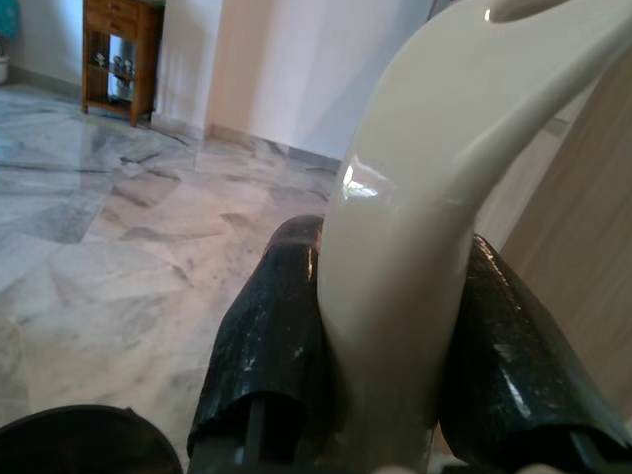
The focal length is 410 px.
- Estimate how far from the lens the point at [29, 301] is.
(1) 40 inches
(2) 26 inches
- 1
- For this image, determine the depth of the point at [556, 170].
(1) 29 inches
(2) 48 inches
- 1
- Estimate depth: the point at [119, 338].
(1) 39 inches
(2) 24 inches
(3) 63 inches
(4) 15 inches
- 1
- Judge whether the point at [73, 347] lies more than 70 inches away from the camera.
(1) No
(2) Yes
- 1
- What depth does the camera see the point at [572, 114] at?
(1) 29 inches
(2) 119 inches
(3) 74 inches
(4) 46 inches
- 1
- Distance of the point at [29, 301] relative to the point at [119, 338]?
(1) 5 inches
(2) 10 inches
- 2
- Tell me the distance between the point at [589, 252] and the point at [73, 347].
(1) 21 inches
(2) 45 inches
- 2
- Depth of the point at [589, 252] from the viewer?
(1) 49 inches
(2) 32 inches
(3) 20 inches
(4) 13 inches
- 2
